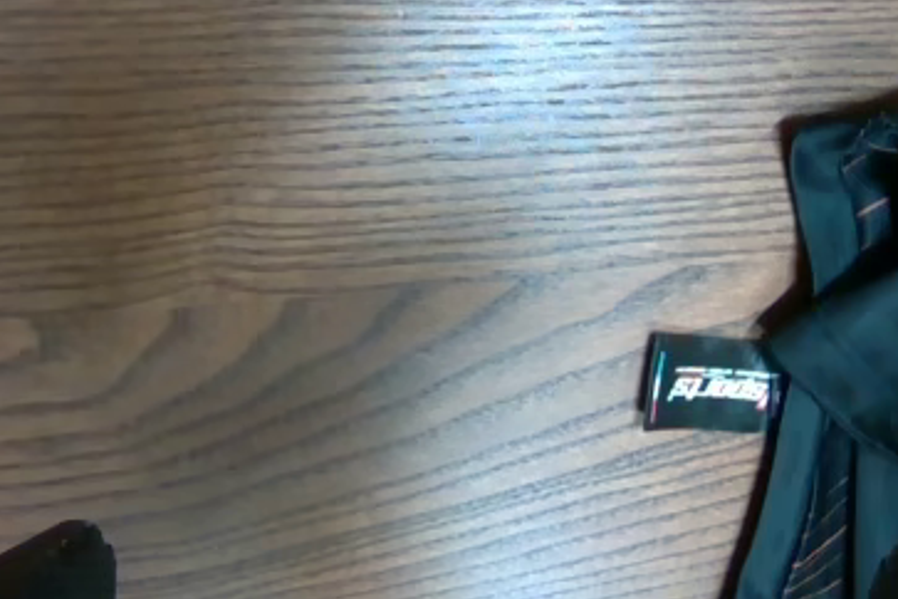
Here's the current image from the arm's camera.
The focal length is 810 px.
(1) Does the small dark tag measure less than 6 centimetres from side to side? Answer in JSON.
Solution: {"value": true}
(2) What's the physical length of the small dark tag? [centimeters] Answer in JSON.
Solution: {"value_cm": 4}
(3) What depth does the camera see the small dark tag at? [centimeters] Answer in JSON.
Solution: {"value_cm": 25}
